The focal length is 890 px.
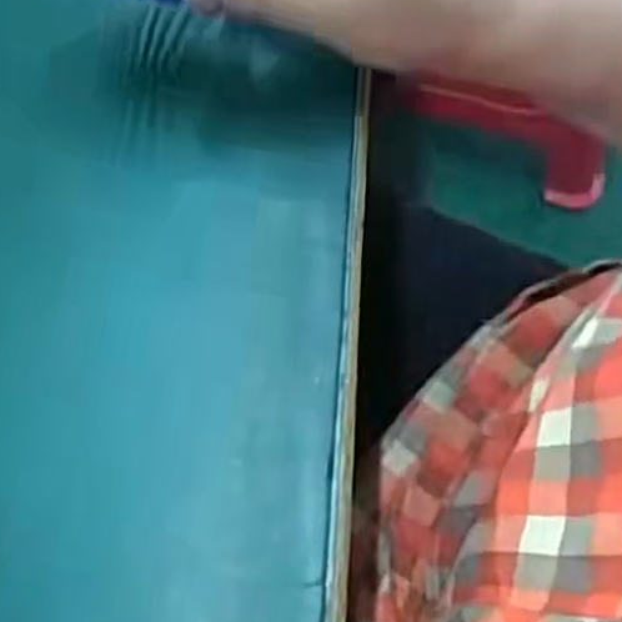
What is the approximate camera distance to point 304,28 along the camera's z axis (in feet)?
1.024

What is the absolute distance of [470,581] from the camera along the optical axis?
30.6 centimetres

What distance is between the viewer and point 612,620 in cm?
26.3

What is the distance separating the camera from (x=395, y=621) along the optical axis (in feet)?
1.181

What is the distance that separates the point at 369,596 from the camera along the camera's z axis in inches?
14.70

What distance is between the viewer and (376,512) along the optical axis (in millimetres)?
392

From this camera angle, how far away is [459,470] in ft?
1.181

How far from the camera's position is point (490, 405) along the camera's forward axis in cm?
36.2

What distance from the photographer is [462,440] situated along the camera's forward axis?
1.199 feet
